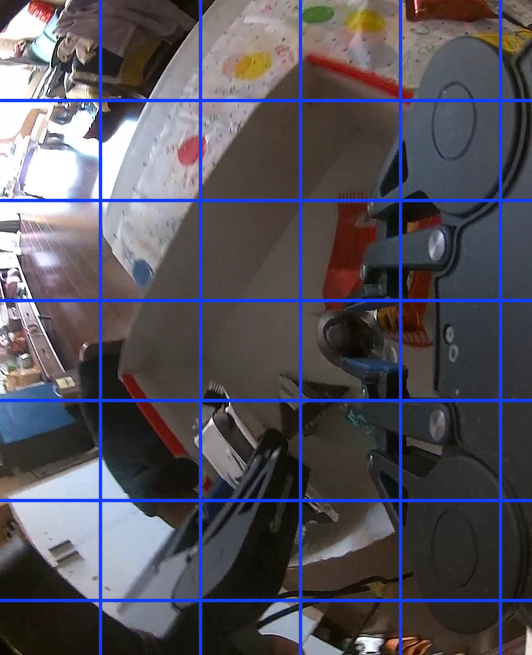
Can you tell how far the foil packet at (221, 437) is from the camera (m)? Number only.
0.200

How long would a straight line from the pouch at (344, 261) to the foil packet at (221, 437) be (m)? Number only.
0.148

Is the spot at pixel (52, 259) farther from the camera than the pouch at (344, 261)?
Yes.

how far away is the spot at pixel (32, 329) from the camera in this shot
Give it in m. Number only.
2.014

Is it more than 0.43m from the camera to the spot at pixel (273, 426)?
No.

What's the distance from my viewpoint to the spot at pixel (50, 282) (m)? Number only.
2.332

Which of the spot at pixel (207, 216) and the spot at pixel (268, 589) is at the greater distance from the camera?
spot at pixel (207, 216)

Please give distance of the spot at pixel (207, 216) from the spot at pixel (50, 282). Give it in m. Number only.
3.077

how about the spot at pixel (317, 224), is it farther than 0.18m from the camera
Yes.

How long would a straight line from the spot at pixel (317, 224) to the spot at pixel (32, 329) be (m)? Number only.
2.799

